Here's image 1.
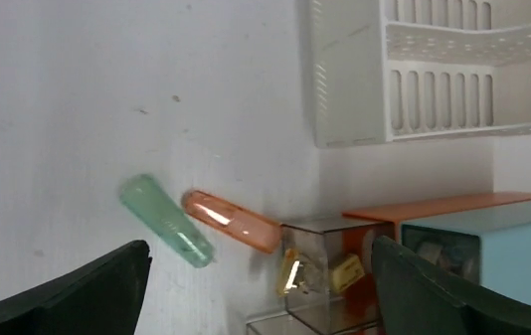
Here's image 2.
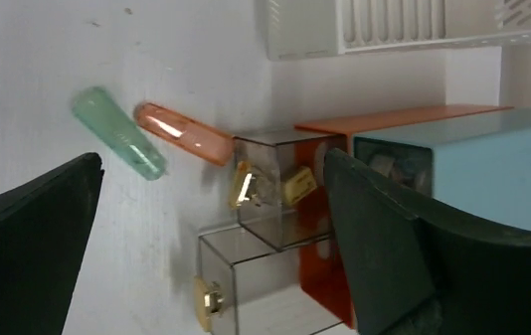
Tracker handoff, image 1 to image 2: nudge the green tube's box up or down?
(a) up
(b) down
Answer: (a)
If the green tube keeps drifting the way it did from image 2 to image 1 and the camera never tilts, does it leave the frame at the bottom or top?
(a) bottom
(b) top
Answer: (a)
